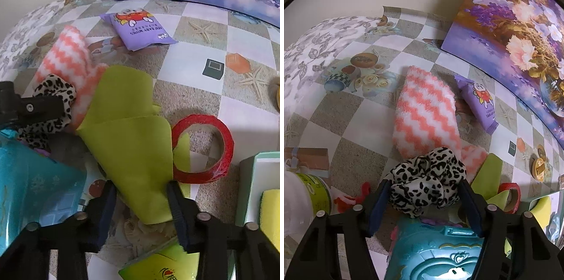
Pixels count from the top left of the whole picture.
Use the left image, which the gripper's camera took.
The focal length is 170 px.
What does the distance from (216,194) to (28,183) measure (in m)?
0.131

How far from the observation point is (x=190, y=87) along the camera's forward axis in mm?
148

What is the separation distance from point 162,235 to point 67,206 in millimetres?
80

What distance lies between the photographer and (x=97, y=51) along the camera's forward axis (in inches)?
7.50

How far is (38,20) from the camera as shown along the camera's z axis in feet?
0.992

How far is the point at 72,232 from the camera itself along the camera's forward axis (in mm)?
63

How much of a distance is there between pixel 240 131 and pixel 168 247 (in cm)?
11.2

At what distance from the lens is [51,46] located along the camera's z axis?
0.227 meters

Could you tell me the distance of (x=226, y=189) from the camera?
117 millimetres

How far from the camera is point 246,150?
12.1 cm

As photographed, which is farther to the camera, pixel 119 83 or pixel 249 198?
pixel 119 83

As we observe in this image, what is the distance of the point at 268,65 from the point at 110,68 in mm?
177

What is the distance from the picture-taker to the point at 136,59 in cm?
17.2

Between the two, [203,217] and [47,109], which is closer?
[203,217]

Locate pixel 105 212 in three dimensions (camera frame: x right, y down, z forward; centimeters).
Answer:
(-1.9, 4.0, 8.4)

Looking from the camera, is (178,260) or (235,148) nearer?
(178,260)

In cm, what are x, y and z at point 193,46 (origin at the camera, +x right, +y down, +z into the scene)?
(6.1, -10.8, 16.1)
